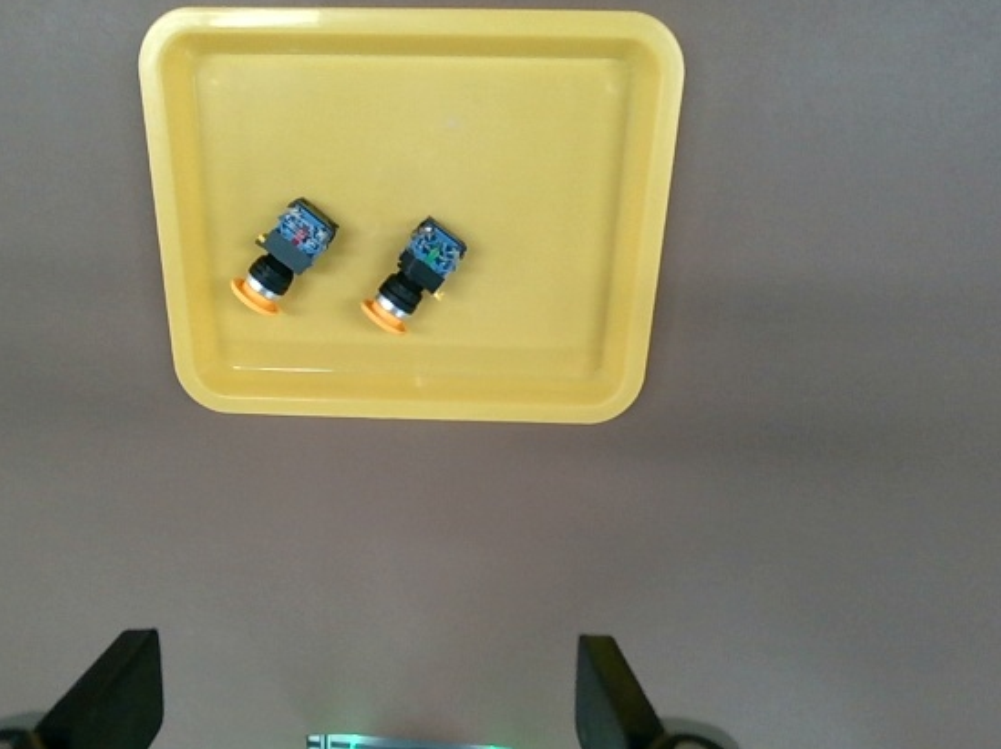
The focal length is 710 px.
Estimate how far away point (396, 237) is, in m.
0.49
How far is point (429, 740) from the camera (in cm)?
66.2
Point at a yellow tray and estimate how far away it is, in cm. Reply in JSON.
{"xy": [549, 172], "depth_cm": 47.3}
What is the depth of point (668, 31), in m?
0.42
